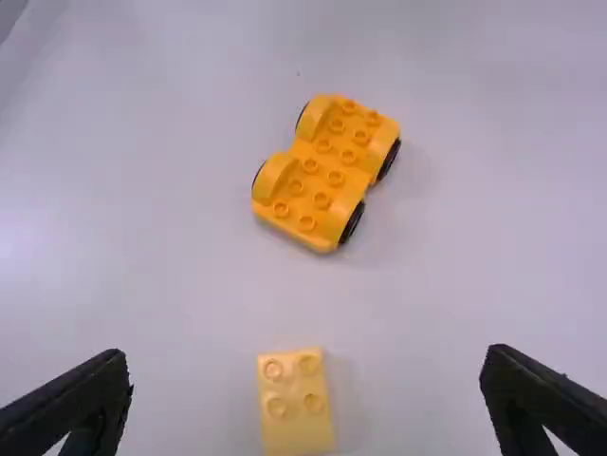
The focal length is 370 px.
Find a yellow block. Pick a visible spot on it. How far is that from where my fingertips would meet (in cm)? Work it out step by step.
Where the fingertips would meet: at (307, 368), depth: about 9.5 cm
Yellow block: at (296, 404), depth: about 17.4 cm
Ahead = object depth - fingertip depth = 17.4 - 9.5 = 7.9 cm
Right of the fingertips: about -0.5 cm
Down from the fingertips: about 4.6 cm
Total distance = sqrt(ahead^2 + right^2 + down^2) = sqrt(7.9^2 + (-0.5)^2 + 4.6^2) = 9.2 cm
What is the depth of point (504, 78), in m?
0.267
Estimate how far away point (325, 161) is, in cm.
21.8
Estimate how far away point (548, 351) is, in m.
0.199
